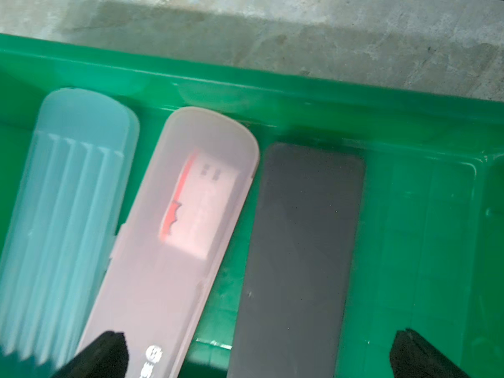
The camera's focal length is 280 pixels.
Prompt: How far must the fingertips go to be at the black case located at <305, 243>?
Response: 10.1 cm

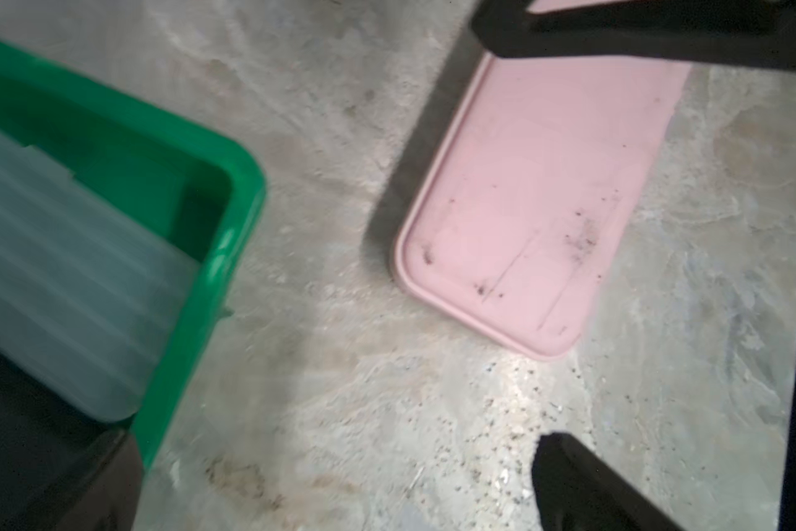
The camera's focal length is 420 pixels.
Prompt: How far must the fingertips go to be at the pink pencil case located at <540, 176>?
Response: 14.4 cm

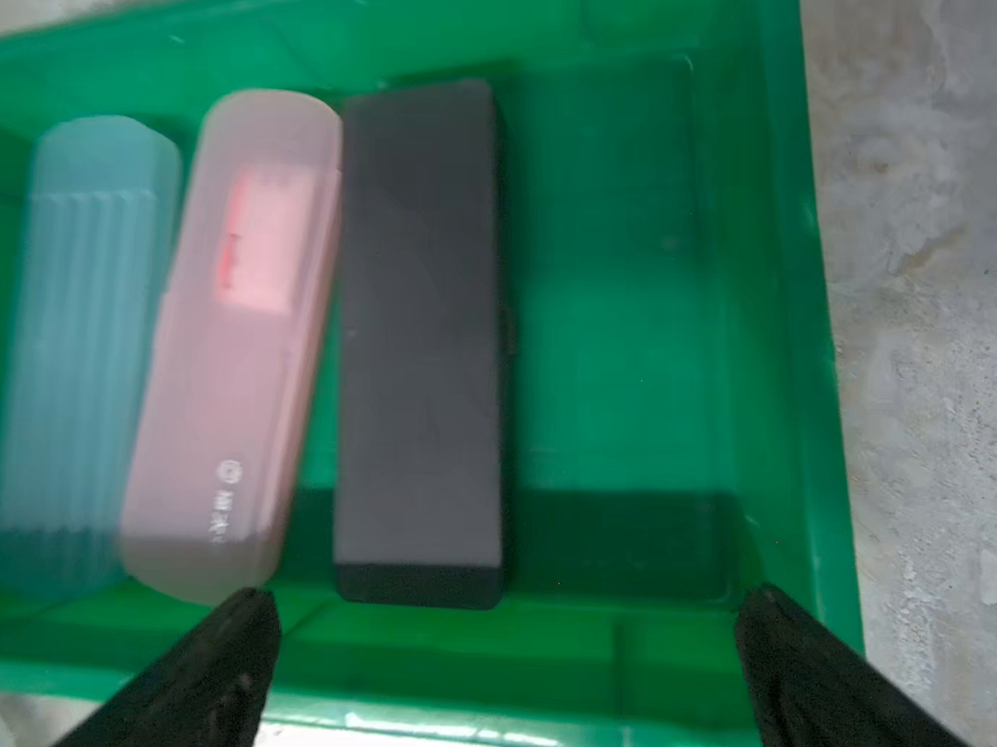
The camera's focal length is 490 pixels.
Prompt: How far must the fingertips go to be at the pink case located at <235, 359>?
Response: 17.9 cm

